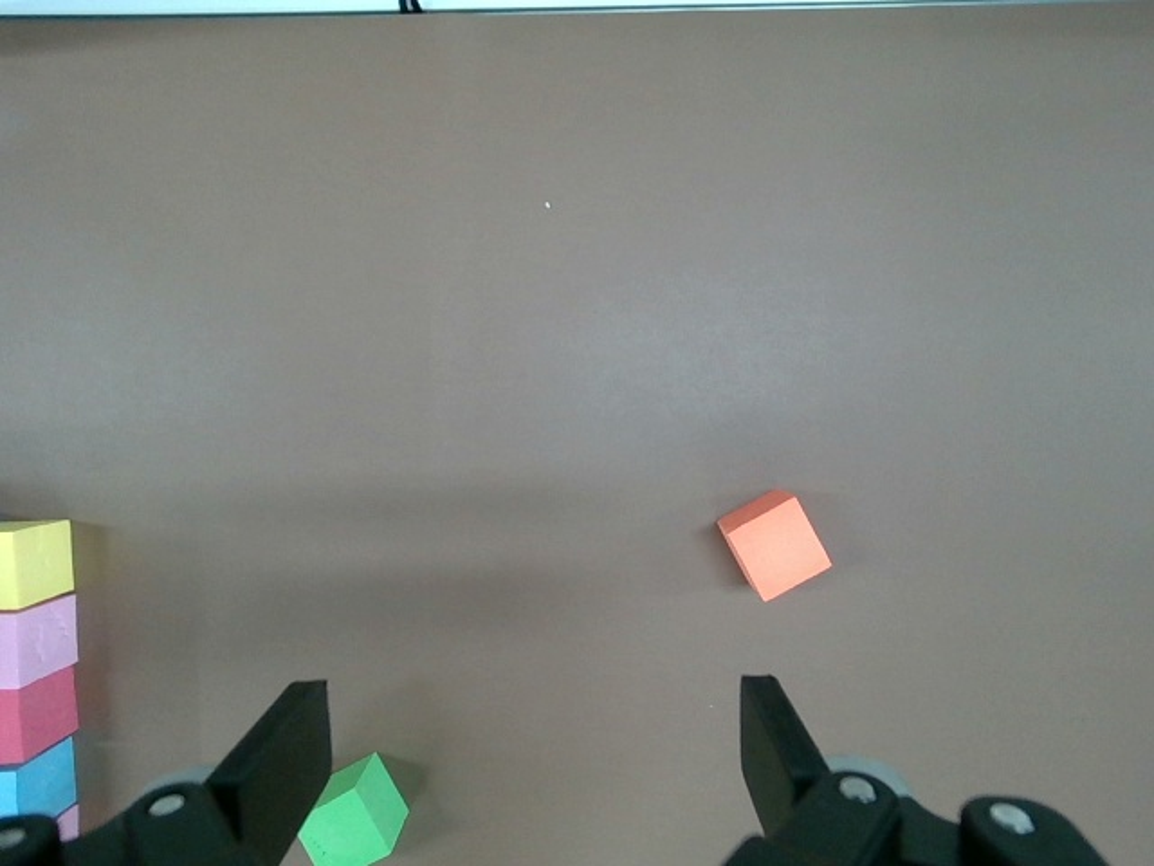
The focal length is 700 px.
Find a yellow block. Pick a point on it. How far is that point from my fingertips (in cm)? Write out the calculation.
Where the fingertips would meet: at (535, 690), depth ≈ 16.4 cm
Yellow block: at (33, 549), depth ≈ 56.0 cm
Ahead = object depth - fingertip depth = 56.0 - 16.4 = 39.6 cm
Right of the fingertips ≈ -43.4 cm
Down from the fingertips ≈ 3.2 cm
Distance = √(ahead² + right² + down²) = √(39.6² + (-43.4)² + 3.2²) = 58.8 cm
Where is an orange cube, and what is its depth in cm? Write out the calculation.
Position in the image: (776, 545)
Opposite edges: (753, 502), (796, 585)
Span in pixels = √((796 - 753)² + (585 - 502)²) = 93 px
Actual span ≈ 7.2 cm
Distance from the camera = focal length × actual span / span in pixels = 700 × 7.2 / 93 = 54.2 cm
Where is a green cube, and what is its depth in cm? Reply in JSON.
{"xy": [357, 816], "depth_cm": 55.1}
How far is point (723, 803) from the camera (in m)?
0.609
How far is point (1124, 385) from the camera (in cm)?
58.3
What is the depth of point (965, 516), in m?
0.592
